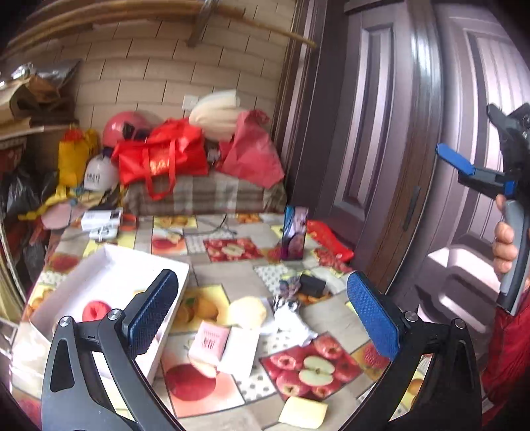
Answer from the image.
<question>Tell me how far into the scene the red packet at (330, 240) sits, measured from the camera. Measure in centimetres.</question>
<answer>96 centimetres</answer>
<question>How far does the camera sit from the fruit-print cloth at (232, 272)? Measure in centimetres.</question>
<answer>51 centimetres</answer>
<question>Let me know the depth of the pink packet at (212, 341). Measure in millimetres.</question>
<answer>284 millimetres</answer>
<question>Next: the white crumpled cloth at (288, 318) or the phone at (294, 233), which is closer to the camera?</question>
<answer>the white crumpled cloth</answer>
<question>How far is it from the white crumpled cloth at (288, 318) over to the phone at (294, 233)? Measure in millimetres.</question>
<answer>285 millimetres</answer>
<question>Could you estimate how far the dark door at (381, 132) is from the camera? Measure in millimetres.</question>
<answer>717 millimetres</answer>
